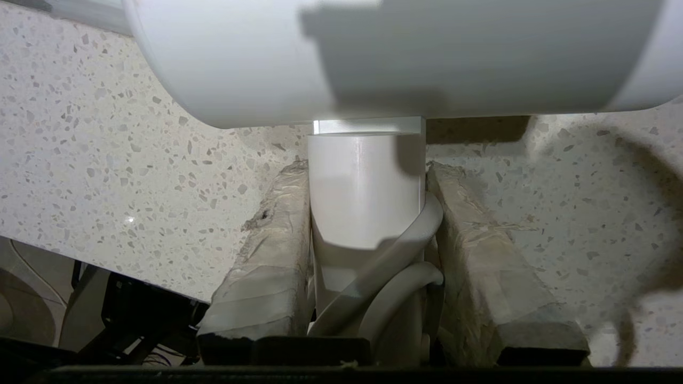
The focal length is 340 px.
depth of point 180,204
183 millimetres

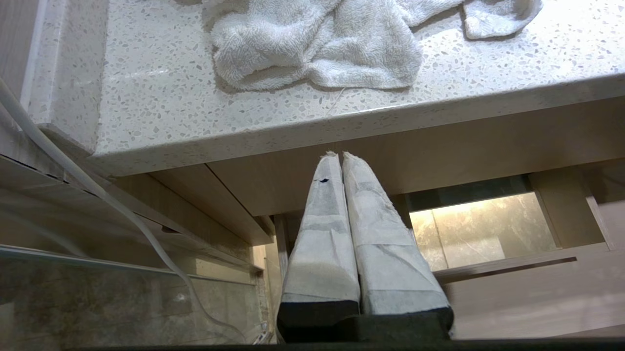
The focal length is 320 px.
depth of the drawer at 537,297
712 millimetres

